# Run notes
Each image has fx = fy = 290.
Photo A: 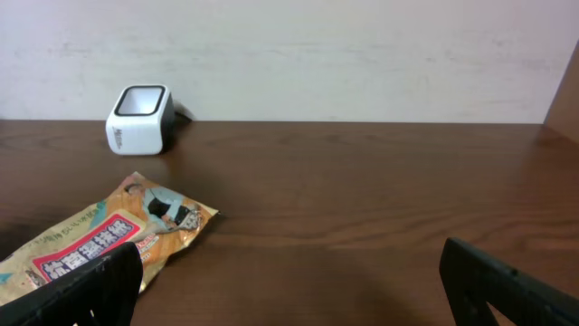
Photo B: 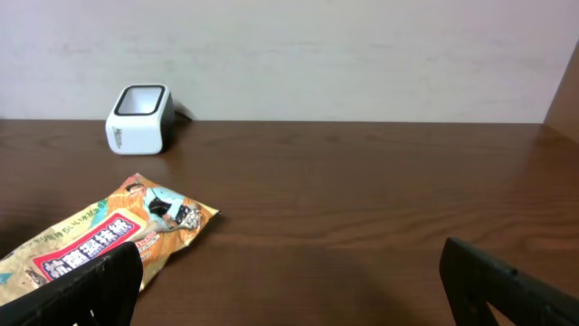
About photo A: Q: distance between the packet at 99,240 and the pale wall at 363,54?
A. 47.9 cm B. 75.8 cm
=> A
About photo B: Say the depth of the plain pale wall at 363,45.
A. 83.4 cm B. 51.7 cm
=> B
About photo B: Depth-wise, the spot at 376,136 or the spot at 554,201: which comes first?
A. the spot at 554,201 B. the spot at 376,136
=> A
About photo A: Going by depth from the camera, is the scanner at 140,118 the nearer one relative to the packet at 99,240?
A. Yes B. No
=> B
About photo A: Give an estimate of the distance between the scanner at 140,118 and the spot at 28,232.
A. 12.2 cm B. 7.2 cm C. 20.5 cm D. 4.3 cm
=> C
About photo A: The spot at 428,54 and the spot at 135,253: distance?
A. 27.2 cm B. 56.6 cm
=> B
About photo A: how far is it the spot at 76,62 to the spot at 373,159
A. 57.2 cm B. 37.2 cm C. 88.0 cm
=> A
